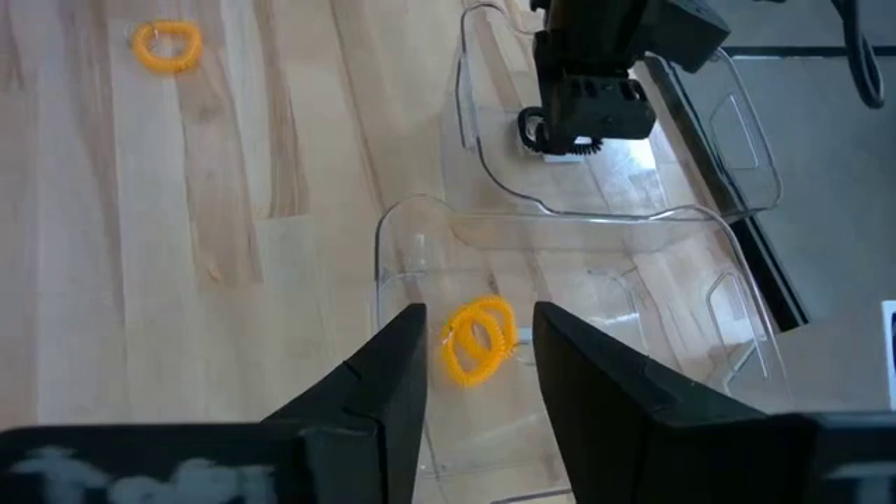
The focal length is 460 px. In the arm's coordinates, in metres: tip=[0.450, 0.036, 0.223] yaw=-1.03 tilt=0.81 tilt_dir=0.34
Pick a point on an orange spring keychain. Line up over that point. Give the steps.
Orange spring keychain: pixel (478, 312)
Where the gripper would land: (392, 411)
Offset right in the picture ~ 0.058 m
Offset up in the picture ~ 0.069 m
Picture right, in the arm's axes = (cos(yaw), sin(yaw)) = (cos(-1.03), sin(-1.03)) = (0.515, -0.857)
Picture up, in the arm's axes = (-sin(yaw), cos(yaw)) = (0.857, 0.515)
Move = offset right * picture right + offset up * picture up = 0.058 * (0.515, -0.857) + 0.069 * (0.857, 0.515) = (0.089, -0.014) m
Target = tip + move = (0.450, 0.036) + (0.089, -0.014) = (0.539, 0.022) m
Distance to move = sqrt(0.089**2 + (-0.014)**2) = 0.090 m
Lined up before the move (within 0.02 m)? 0.090 >= 0.02, so no
